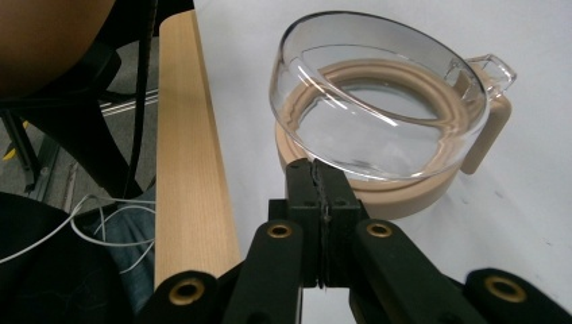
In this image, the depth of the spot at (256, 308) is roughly 4.9 centimetres.
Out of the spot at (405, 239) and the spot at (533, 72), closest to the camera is the spot at (405, 239).
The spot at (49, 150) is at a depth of 119.1 centimetres.
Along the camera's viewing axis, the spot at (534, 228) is 18.0 centimetres out.
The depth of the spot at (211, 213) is 23.6 centimetres.
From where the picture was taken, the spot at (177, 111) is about 30.7 centimetres away.
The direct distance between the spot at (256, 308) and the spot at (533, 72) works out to 30.9 centimetres.
